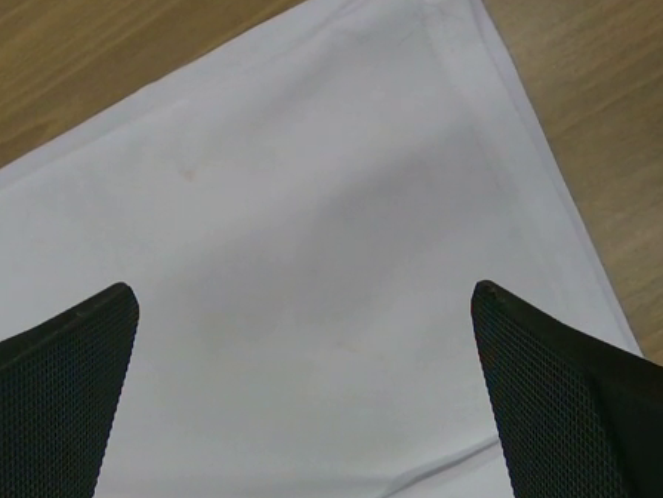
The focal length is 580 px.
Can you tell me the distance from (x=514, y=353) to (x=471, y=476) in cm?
17.3

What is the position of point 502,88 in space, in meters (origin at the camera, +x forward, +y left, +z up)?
(0.239, -0.071, 0.067)

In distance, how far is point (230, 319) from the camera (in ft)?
0.889

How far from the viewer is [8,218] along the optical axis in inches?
10.86

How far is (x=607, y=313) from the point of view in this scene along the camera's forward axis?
0.249 meters

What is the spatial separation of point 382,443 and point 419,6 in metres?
0.194

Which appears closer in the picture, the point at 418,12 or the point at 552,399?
the point at 552,399

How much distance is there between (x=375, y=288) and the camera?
0.260m

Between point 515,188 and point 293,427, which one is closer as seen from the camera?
point 515,188

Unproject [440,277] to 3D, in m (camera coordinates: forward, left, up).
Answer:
(0.256, -0.047, -0.012)

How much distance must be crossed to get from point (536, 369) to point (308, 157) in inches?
6.52

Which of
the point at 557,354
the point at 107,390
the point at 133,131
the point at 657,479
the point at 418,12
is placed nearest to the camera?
the point at 657,479

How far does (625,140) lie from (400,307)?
0.117 m

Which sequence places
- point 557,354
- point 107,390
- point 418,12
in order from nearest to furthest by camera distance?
point 557,354 < point 107,390 < point 418,12

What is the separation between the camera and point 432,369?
26.3 cm

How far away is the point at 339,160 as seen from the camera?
25.2 cm

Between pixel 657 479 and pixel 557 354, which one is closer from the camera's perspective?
pixel 657 479

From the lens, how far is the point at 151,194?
0.265 m

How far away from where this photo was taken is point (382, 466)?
0.901 ft

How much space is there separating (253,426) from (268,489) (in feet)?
0.108

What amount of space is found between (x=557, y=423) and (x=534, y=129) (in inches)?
6.64

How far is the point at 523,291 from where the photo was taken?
0.252 m

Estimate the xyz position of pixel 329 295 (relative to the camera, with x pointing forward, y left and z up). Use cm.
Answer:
(26.3, 0.1, -2.1)
